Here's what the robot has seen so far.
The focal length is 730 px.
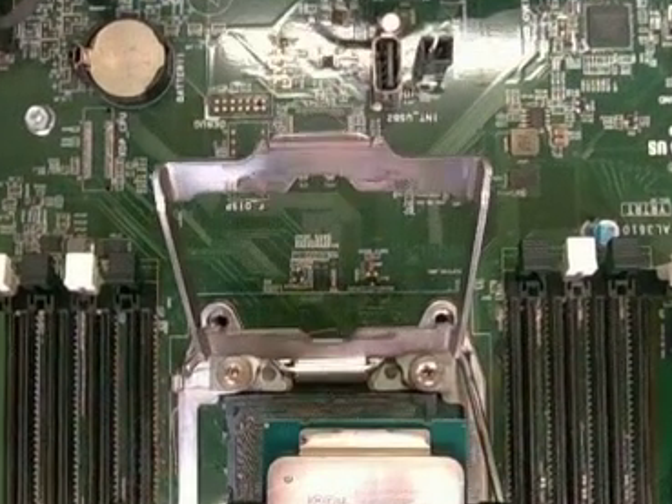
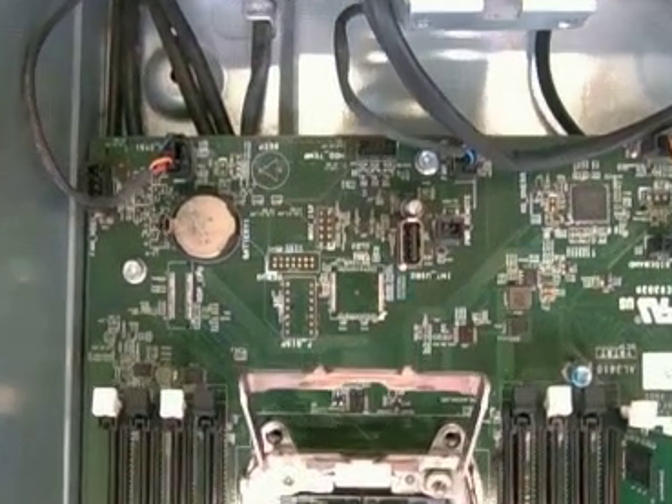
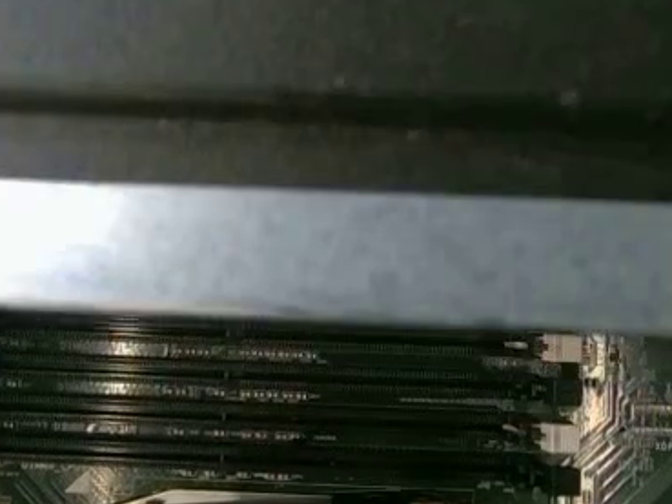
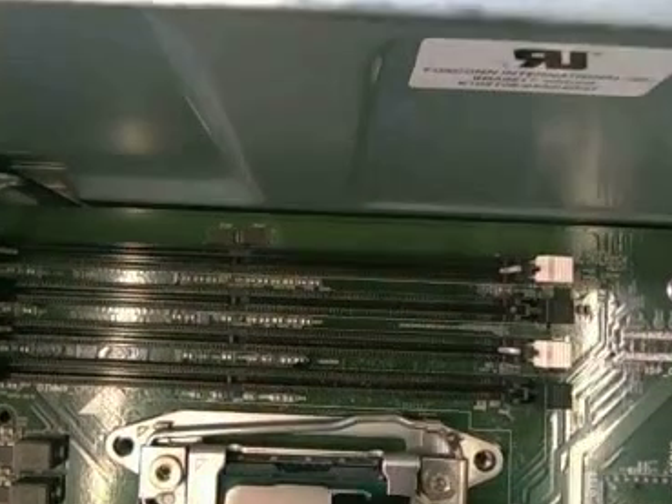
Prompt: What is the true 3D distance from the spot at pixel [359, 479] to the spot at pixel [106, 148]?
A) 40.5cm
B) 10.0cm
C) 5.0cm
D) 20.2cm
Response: B)

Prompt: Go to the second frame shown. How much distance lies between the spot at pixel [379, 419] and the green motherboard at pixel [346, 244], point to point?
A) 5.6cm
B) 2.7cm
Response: A)

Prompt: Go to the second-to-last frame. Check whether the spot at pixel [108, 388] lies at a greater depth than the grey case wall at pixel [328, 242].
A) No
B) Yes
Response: B)

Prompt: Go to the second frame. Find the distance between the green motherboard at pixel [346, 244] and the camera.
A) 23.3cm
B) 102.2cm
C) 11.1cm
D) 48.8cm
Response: A)

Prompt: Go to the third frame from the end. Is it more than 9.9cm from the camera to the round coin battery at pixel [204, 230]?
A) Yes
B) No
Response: A)

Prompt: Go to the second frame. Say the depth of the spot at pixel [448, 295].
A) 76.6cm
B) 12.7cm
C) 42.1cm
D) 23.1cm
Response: D)

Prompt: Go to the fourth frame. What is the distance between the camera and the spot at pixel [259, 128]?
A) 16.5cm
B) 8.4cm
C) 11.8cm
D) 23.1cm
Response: C)

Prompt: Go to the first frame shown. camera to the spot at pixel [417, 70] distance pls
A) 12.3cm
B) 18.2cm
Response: B)

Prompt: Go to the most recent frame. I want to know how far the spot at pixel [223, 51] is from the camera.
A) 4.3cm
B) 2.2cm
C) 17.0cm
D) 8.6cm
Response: D)

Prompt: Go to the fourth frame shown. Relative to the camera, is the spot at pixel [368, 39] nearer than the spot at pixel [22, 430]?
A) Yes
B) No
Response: A)

